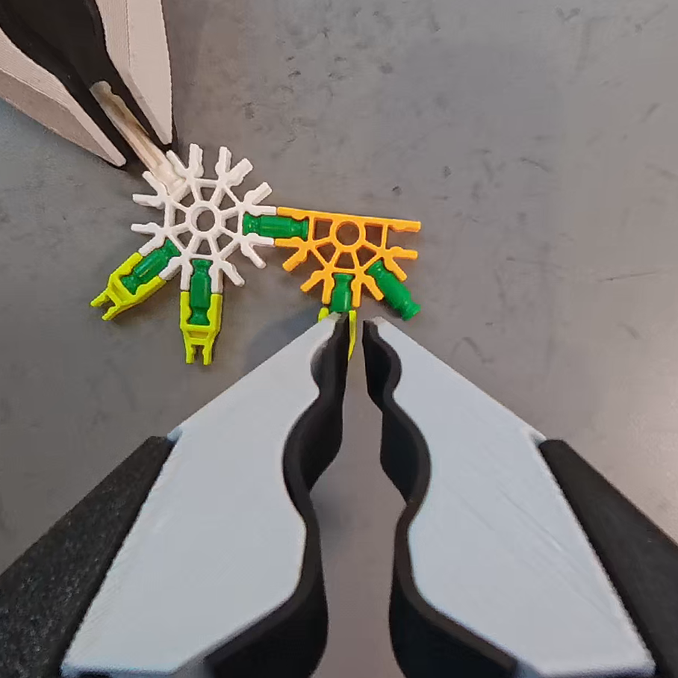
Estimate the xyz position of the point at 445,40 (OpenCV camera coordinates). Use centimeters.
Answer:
(2.9, -7.7, 16.4)

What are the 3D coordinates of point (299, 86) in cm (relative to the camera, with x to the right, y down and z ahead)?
(-1.0, -6.6, 16.7)

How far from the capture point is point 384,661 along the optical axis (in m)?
0.17

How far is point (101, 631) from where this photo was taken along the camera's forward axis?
6.6cm

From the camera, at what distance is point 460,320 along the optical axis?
0.17 m

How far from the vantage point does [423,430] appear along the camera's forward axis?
0.320 ft

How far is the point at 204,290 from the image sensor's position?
0.16m

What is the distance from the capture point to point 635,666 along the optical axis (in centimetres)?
6.0

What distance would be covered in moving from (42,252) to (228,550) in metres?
0.13

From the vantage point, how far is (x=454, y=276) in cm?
16.6

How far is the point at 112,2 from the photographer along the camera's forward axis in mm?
135
